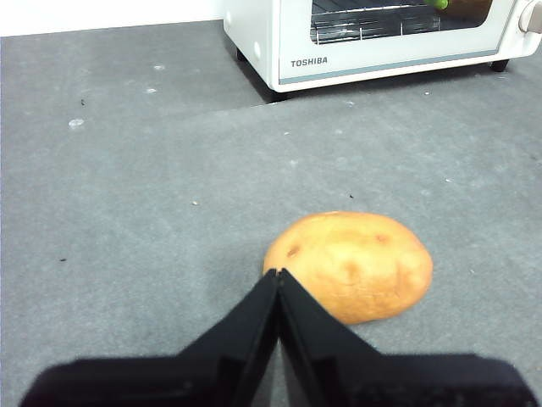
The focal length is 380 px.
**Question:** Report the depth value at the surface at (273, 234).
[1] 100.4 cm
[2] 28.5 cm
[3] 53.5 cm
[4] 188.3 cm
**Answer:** 2

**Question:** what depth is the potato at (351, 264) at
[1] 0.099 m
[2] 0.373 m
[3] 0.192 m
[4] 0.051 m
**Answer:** 3

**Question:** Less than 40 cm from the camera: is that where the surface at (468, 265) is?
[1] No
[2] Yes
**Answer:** 2

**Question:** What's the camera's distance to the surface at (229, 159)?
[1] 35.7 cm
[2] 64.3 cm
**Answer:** 1

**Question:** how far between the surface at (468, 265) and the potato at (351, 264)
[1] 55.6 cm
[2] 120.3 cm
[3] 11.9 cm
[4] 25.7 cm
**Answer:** 3

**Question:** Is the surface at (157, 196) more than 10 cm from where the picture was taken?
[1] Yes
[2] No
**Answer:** 1

